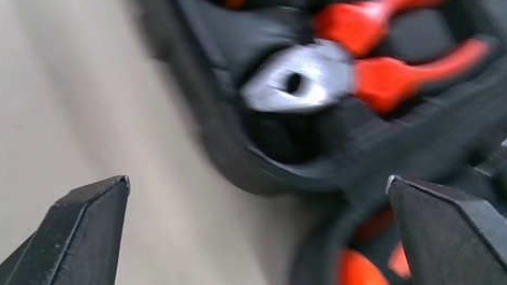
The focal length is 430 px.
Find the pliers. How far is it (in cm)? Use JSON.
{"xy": [305, 79], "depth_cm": 14.3}
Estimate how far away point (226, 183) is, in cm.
14.8
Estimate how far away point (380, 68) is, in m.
0.158
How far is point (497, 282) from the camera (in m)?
0.066
